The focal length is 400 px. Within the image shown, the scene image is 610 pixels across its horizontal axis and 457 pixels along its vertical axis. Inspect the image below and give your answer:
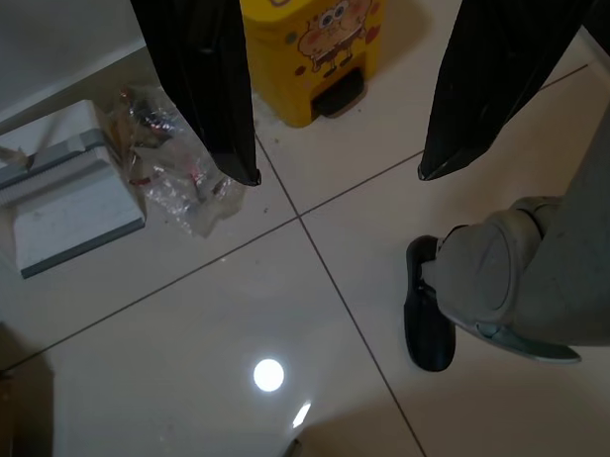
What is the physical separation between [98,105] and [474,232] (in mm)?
604

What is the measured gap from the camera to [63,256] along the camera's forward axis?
64.7 centimetres

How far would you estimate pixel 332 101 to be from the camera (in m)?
0.647

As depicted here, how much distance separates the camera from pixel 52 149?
1.863ft

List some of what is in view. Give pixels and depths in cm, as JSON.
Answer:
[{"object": "yellow bin", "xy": [313, 43], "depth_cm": 48.5}]

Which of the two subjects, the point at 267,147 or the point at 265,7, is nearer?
the point at 265,7

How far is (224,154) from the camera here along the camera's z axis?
0.088m

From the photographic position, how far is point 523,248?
237mm

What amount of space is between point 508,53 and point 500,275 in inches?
8.53

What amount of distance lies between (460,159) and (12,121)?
70.5 centimetres

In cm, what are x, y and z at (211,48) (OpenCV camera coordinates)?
(-1.5, -2.9, 6.5)

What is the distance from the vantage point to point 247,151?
0.304 feet

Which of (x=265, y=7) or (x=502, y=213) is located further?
(x=265, y=7)

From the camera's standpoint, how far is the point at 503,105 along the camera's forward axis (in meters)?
0.076

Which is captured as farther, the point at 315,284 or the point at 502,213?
the point at 315,284

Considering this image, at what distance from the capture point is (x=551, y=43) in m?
0.065

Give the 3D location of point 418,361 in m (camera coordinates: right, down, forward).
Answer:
(0.166, 0.195, 0.594)

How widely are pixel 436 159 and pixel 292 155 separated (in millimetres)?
579
